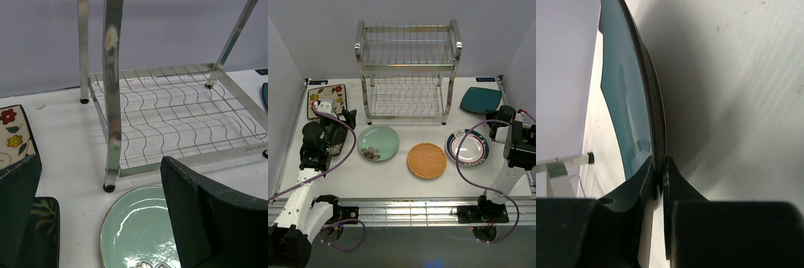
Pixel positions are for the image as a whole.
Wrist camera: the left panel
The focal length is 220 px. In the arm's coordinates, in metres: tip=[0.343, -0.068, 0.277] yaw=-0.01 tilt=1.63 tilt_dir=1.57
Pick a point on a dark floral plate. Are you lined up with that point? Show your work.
Dark floral plate: at (44, 220)
Spot straight below the gripper: (93, 261)
Offset right in the image ≈ -0.083 m
Offset up in the image ≈ 0.051 m
Image right, in the arm's axes = (cos(yaw), sin(yaw)) = (cos(-0.01), sin(-0.01)) = (1.000, -0.010)
Image up, in the arm's axes = (-sin(yaw), cos(yaw)) = (0.010, 1.000)
Move = offset right × image right + offset up × image up = -0.083 × (1.000, -0.010) + 0.051 × (0.010, 1.000) = (-0.082, 0.052) m
Goal = tip + move = (0.343, -0.068) + (-0.082, 0.052) = (0.261, -0.016) m
Distance to move = √((-0.082)² + 0.052²) = 0.097 m
Lined up (within 0.02 m)? 0.097 ≥ 0.02, so no
